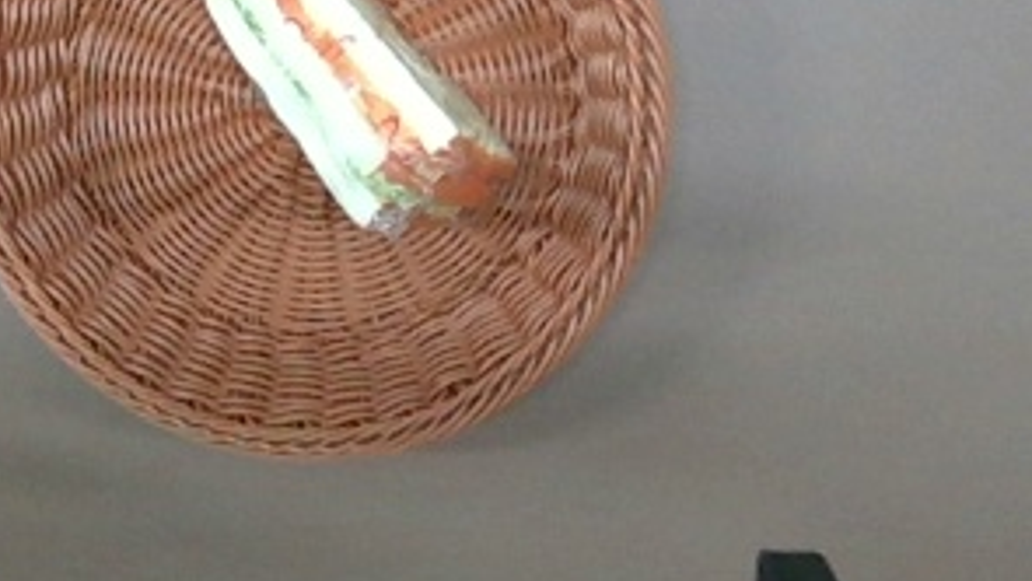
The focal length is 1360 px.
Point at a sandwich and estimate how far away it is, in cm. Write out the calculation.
Position in the image: (358, 75)
Opposite edges: (291, 136), (399, 31)
Apparent size = sqrt((399 - 291)^2 + (136 - 31)^2) = 151 px
Real size: about 5.6 cm
Distance from the camera = focal length * real size / apparent size = 1360 * 5.6 / 151 = 50.4 cm
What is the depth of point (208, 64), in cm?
58.3
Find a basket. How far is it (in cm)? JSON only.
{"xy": [64, 155], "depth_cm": 58.9}
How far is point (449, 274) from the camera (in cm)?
59.5
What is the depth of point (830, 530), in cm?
62.7
